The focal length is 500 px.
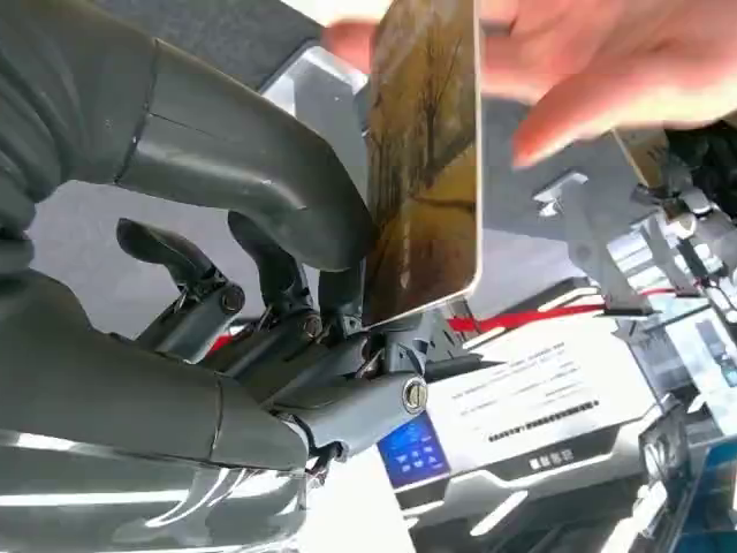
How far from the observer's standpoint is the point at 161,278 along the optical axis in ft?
8.12

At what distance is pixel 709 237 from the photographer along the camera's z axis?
1.43 metres

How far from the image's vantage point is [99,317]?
8.543 ft

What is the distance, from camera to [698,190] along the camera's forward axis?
1.49 metres

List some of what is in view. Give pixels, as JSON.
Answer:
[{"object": "card", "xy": [425, 161]}]
